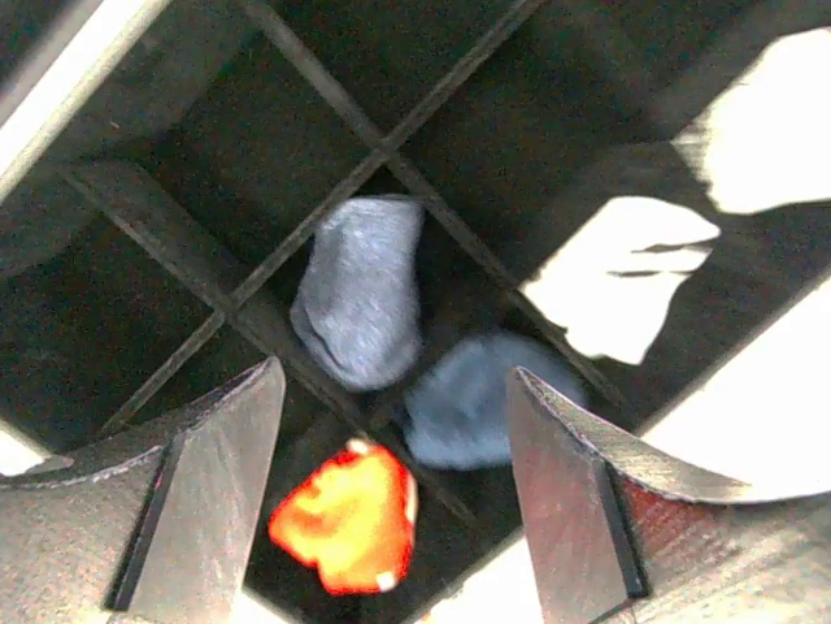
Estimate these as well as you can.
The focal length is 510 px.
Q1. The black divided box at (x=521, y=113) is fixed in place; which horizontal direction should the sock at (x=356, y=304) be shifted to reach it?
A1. right

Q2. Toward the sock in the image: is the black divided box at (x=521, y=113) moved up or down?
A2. down

